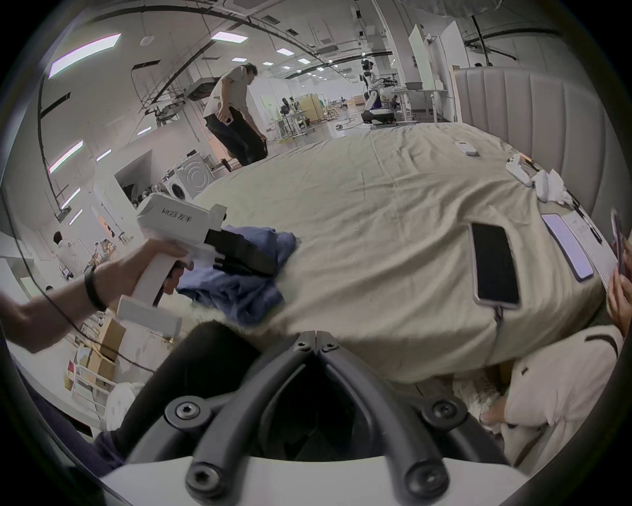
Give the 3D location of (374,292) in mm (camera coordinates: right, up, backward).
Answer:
(75, -50, -232)

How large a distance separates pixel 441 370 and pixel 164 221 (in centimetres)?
36.6

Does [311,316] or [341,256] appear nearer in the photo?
[311,316]

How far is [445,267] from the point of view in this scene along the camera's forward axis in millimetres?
218

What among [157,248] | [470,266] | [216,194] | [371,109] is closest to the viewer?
[157,248]

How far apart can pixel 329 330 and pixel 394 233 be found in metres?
0.19

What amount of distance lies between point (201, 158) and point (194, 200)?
1.94 meters

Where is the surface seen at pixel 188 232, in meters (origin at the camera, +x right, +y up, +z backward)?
(-0.154, 0.025, -0.190)

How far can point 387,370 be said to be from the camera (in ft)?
0.59

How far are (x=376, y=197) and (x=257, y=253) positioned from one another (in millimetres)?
279

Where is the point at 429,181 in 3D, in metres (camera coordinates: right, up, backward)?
(0.270, 0.173, -0.374)

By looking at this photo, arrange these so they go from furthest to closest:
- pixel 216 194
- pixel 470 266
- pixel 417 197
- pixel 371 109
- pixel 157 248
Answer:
pixel 371 109, pixel 216 194, pixel 417 197, pixel 470 266, pixel 157 248

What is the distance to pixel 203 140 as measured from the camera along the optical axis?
5.74 m

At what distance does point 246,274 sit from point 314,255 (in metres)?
0.12

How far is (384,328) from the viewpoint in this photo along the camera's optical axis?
0.636 ft

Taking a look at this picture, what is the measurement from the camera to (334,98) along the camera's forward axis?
16.407 ft

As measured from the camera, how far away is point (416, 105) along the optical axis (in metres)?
3.48

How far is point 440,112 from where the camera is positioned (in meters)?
2.71

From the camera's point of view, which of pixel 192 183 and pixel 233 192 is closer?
pixel 233 192

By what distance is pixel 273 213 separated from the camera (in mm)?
481

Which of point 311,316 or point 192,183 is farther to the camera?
point 192,183

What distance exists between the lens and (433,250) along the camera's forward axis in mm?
243

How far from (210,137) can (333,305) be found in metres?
8.40
